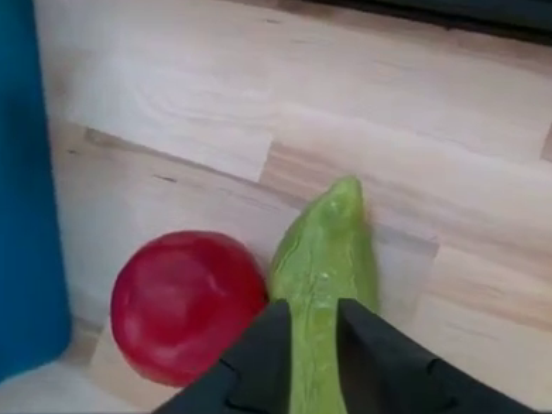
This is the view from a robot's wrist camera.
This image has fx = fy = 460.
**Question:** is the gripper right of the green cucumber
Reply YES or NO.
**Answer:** NO.

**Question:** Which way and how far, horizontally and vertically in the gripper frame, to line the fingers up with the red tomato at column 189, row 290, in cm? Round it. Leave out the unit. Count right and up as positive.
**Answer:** [-4, -3]

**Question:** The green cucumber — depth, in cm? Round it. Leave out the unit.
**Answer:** 19

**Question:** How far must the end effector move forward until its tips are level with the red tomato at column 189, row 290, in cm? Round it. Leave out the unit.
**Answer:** 7

